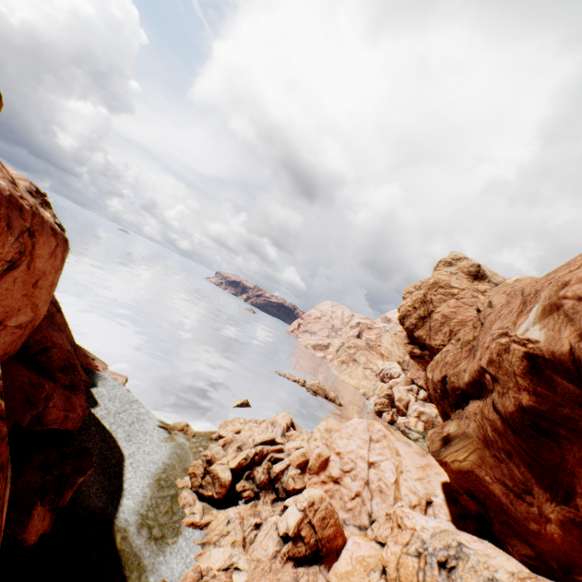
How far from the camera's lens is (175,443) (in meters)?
26.7

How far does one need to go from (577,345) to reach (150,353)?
47.5 metres

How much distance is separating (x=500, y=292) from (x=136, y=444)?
3018cm

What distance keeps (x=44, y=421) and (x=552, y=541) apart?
26495 mm

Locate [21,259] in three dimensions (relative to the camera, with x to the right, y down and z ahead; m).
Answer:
(-15.29, -1.75, 16.81)

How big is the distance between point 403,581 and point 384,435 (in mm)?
9432

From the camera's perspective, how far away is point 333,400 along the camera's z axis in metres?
68.6

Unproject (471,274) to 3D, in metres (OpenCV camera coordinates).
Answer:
(36.25, -3.23, 59.06)

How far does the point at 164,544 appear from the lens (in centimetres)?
1708

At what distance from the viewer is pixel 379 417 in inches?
3018

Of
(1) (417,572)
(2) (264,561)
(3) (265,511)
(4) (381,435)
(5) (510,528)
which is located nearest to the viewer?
(5) (510,528)

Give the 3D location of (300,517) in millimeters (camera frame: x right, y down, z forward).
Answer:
(584, 14095, 18251)

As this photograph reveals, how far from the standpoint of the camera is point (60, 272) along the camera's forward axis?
22011 mm

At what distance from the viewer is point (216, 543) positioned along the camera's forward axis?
60.2 feet

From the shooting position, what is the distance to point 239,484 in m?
23.6

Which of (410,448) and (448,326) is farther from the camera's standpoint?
(448,326)

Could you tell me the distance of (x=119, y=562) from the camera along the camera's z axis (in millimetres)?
14274

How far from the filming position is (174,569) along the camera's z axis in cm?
1612

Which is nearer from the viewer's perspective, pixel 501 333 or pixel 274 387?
pixel 501 333

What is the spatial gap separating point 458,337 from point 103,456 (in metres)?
26.9

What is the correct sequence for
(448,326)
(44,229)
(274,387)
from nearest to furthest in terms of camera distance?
(44,229) < (448,326) < (274,387)

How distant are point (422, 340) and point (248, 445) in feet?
121

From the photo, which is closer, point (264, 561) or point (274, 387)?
point (264, 561)
